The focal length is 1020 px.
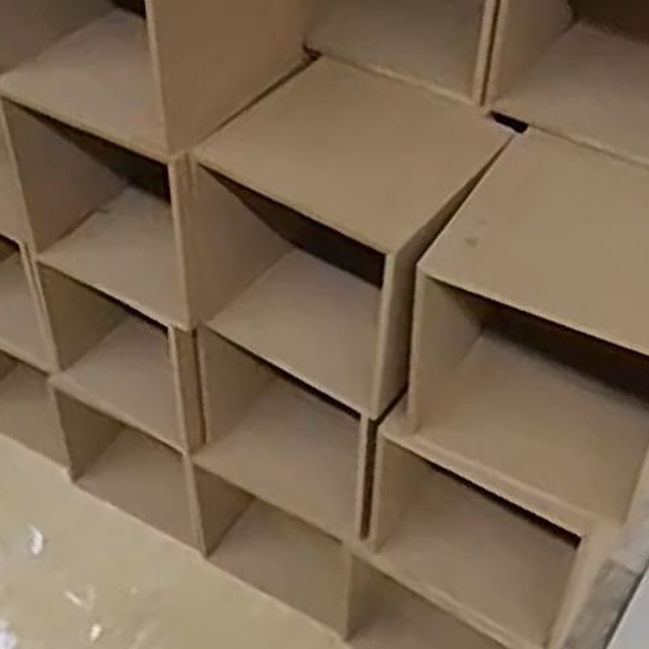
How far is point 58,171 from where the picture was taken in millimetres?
553

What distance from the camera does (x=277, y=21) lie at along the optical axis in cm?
48.6

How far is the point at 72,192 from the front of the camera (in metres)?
0.57

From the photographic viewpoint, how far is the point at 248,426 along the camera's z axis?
624 millimetres

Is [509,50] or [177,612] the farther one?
[177,612]

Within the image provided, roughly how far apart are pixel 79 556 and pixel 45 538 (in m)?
0.03

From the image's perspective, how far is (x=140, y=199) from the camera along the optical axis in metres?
0.62

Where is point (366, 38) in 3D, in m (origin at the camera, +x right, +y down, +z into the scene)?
(0.025, -0.171, 0.602)

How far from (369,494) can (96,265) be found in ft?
0.71

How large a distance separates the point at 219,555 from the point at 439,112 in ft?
1.19

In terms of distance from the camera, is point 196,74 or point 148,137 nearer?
point 196,74

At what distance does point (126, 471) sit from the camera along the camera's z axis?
74.8 cm

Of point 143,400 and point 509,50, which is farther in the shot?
point 143,400

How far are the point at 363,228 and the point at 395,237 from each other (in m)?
0.01

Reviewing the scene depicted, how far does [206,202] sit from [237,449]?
192mm

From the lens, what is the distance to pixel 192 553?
2.257 ft

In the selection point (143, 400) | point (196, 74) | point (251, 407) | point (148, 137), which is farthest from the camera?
point (143, 400)

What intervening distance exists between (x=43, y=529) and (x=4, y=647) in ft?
0.29

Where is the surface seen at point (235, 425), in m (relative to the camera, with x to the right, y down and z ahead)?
(-0.054, 0.061, 0.622)

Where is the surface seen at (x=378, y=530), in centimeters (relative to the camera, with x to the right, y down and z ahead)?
(3.0, 11.3, 56.7)

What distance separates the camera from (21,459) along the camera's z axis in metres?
0.74

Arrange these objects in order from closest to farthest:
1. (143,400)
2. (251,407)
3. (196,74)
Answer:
(196,74) → (251,407) → (143,400)

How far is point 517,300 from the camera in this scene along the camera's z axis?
1.320ft
